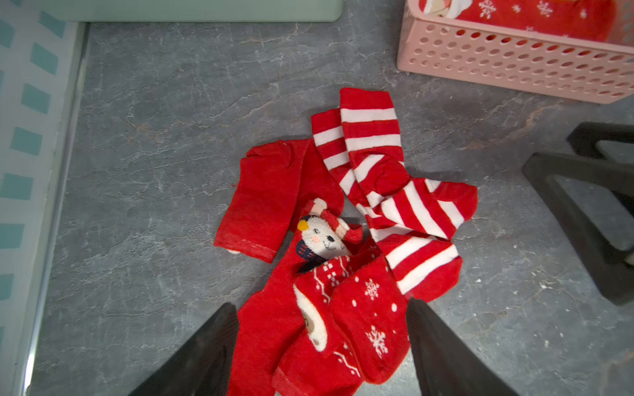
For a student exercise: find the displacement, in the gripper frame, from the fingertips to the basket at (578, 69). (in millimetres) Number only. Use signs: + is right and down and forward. (+268, -91, +196)
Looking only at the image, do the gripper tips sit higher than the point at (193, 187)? no
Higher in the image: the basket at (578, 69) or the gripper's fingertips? the basket at (578, 69)
